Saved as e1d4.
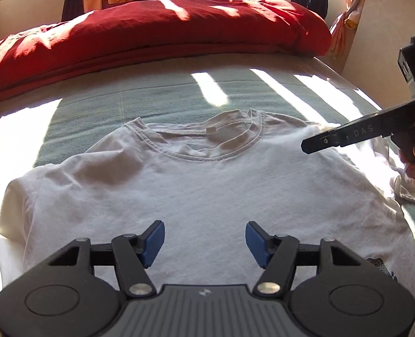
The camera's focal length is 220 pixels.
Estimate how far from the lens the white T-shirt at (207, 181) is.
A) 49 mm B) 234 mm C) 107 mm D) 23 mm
B) 234 mm
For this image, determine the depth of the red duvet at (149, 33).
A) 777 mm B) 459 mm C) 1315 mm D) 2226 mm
B) 459 mm
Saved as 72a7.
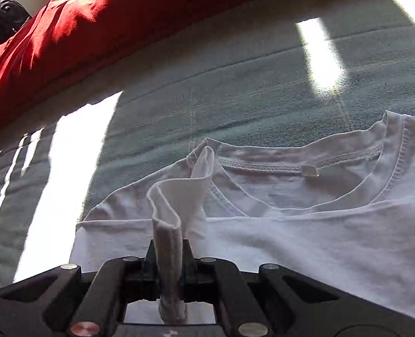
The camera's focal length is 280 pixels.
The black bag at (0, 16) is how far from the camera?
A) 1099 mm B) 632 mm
A) 1099 mm
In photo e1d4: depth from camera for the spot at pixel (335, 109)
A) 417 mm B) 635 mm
A) 417 mm
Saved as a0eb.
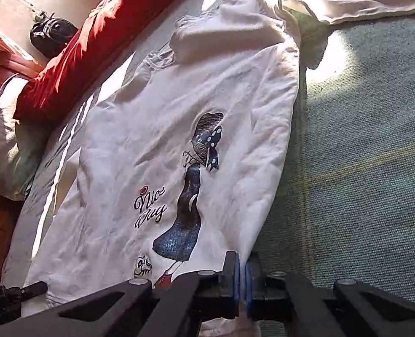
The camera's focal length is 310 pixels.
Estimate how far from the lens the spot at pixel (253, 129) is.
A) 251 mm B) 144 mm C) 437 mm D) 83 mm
A) 251 mm
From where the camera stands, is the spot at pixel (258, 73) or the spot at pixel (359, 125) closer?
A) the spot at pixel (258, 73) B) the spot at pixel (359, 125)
B) the spot at pixel (359, 125)
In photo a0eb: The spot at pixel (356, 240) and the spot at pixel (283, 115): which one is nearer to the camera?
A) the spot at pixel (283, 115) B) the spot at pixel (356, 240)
B) the spot at pixel (356, 240)
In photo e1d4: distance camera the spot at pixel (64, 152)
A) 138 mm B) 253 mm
B) 253 mm
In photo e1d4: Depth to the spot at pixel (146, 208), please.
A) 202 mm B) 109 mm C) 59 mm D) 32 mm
A) 202 mm
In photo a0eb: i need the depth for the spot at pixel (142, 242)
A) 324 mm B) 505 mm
A) 324 mm
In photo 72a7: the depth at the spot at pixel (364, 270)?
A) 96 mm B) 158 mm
B) 158 mm
